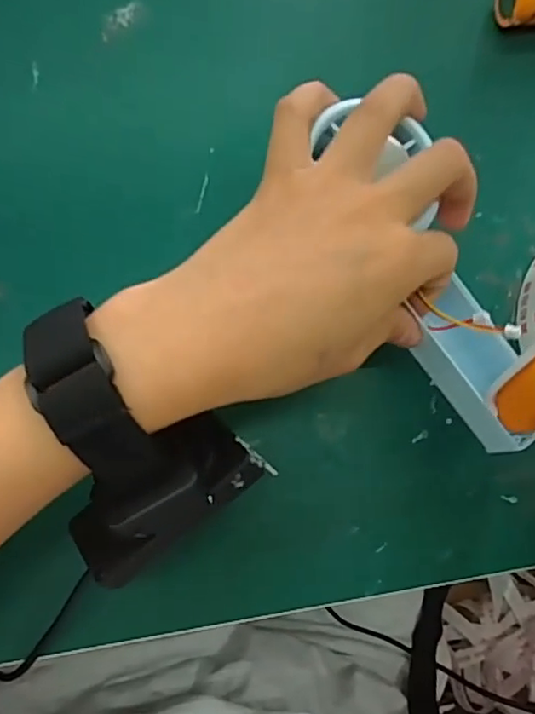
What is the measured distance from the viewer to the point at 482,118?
32.7 centimetres

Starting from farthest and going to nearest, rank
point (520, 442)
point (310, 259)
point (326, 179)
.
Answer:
point (520, 442), point (326, 179), point (310, 259)

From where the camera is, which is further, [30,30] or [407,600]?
[407,600]

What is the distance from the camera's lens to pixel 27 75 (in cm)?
28.7

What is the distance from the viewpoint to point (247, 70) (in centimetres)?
31.2

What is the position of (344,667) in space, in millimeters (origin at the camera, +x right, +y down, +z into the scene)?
(55, 219, 397)

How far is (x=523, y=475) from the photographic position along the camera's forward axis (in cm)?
29.0

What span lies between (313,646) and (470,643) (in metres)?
0.399

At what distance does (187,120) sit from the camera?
298 millimetres

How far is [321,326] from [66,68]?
18.1cm

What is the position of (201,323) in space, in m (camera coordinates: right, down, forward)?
(-0.020, -0.009, 0.190)

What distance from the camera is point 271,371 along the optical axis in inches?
7.83

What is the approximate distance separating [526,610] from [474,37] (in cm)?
65.6

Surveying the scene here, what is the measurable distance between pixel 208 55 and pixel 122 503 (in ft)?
0.710

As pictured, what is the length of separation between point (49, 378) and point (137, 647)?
269 millimetres

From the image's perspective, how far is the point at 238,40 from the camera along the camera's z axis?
0.313 m

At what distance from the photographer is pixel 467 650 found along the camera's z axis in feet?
2.236

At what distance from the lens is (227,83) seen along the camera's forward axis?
1.009 feet

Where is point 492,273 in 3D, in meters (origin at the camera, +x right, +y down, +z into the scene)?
(0.112, -0.039, 0.309)

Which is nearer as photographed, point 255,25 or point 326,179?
point 326,179

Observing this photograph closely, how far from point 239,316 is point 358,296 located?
3.9 cm

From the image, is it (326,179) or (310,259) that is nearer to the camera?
(310,259)

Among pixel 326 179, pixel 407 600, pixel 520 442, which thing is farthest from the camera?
pixel 407 600
